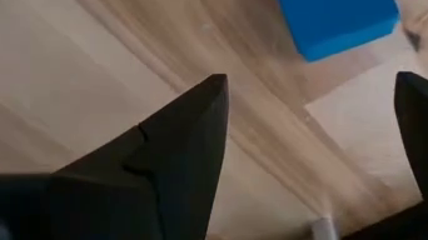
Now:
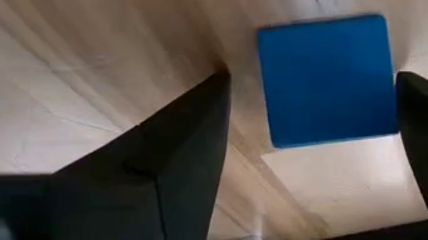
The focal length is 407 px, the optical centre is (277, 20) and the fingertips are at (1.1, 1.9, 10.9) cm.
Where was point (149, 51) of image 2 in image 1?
[188, 2]
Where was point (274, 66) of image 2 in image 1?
out of view
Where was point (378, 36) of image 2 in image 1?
out of view
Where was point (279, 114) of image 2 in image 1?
[303, 33]
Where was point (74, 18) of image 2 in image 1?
out of view
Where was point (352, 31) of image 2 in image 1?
out of view
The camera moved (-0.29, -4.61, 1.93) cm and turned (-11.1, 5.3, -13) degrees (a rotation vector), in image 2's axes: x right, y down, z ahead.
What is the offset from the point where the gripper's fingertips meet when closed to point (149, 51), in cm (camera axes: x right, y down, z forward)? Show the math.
Match in image 1: (188, 2)
Lens distortion: small
Corrected for the turn = (188, 2) rotated by (11.1, -5.3, 13) degrees = (160, -105)
Disparity in y = -105 − 51 = -156 px
Pixels from centre = -105 − 20 = -125 px
Depth = (focal length × move down − pixels from centre × move ahead) ÷ disparity = (407 × (-4.61) − (-125) × 1.93) ÷ (-156) = (-1876.27 − (-241.25)) ÷ (-156) = -1635.02 ÷ (-156) = 10.5 cm
Right of the camera = (x − centre x) × depth ÷ focal length = (149 − 277) × 10.5 ÷ 407 = -3.3 cm
Down from the camera = (y − centre y) × depth ÷ focal length = (51 − 20) × 10.5 ÷ 407 = 0.8 cm
Offset = (right, down, depth) − fingertips = (-3.3, 0.8, 10.5) − (1.1, 1.9, 10.9) = (-4.4, -1.1, -0.4) cm
Between the fingers? maybe
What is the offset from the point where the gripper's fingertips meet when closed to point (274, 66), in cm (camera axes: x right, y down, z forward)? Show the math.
Match in image 1: out of view, so can't triangulate
Depth by eye ≈ 9.7 cm
Right of the camera = (x − centre x) × depth ÷ focal length = (274 − 277) × 9.7 ÷ 407 = -0.1 cm
Down from the camera = (y − centre y) × depth ÷ focal length = (66 − 20) × 9.7 ÷ 407 = 1.1 cm
Offset = (right, down, depth) − fingertips = (-0.1, 1.1, 9.7) − (1.1, 1.9, 10.9) = (-1.2, -0.8, -1.2) cm
Between the fingers? maybe
